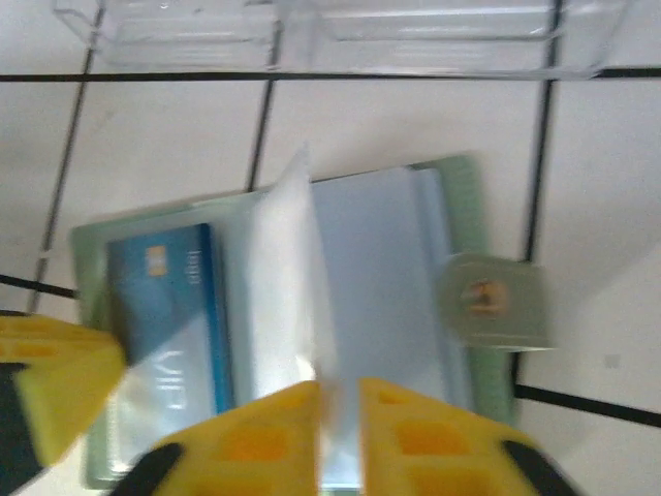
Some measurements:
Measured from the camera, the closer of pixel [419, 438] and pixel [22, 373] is pixel [419, 438].
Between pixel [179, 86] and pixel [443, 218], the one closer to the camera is pixel [443, 218].
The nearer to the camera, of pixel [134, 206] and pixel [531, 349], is pixel [531, 349].
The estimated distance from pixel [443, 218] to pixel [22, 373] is 13.5 cm.
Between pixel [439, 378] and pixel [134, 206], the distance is 13.9 cm.
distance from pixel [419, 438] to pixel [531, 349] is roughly 6.4 cm
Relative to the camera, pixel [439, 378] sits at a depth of 11.8 cm.
